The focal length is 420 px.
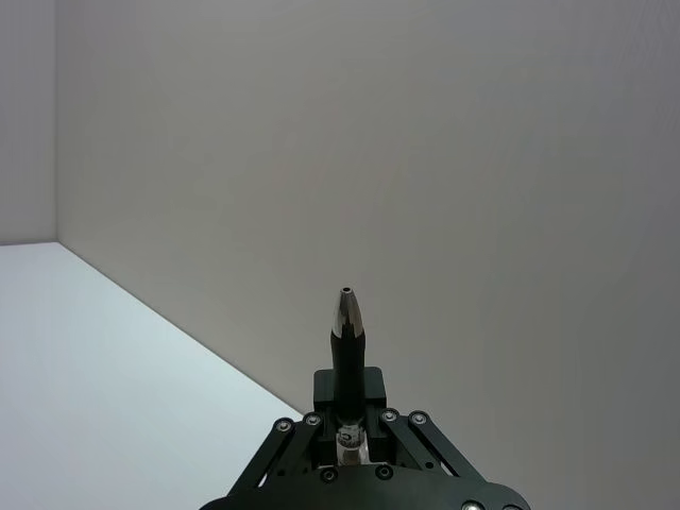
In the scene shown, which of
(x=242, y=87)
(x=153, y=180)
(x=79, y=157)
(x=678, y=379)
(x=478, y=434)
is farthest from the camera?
(x=79, y=157)

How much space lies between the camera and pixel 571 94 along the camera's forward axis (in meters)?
0.254

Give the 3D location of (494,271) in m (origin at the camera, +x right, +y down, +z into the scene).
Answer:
(0.111, 0.011, 0.295)

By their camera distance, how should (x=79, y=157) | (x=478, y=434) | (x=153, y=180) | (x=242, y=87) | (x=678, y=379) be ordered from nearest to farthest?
(x=678, y=379) < (x=478, y=434) < (x=242, y=87) < (x=153, y=180) < (x=79, y=157)

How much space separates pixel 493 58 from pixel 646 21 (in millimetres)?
82

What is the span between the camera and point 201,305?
1.669ft

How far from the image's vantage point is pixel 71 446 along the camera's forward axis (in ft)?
1.091

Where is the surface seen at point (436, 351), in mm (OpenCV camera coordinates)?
(78, 76, 330)

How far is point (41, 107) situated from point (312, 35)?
488 millimetres

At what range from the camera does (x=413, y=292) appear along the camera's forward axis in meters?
0.336

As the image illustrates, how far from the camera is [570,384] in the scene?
0.272 meters

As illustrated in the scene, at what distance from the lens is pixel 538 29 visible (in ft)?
0.853

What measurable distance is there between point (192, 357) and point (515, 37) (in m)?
0.438

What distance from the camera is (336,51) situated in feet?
1.153

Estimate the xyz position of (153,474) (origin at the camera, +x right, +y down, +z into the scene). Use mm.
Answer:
(-144, 171, 324)

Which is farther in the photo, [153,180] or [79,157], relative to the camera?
[79,157]

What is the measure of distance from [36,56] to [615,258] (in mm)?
737

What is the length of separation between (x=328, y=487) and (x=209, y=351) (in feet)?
1.406

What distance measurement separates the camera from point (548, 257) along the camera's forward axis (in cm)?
27.2

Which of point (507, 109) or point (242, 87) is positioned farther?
point (242, 87)

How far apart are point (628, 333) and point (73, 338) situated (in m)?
0.517

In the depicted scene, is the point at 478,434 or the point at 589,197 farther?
the point at 478,434

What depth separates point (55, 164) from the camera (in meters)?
0.661
